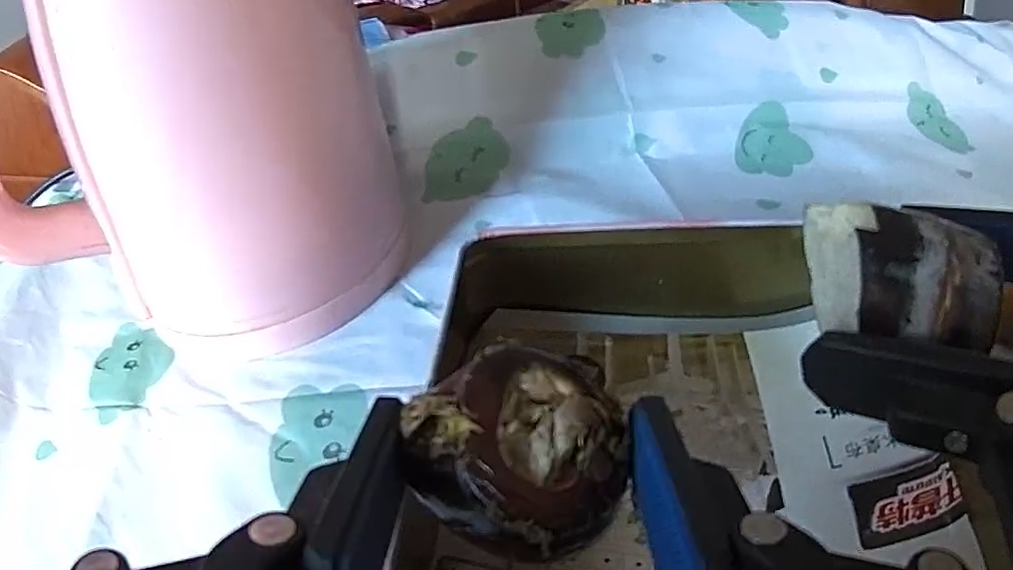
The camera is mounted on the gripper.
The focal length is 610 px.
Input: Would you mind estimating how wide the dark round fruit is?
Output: 0.039m.
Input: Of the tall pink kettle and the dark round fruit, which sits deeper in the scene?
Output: The tall pink kettle.
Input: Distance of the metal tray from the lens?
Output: 0.206m.
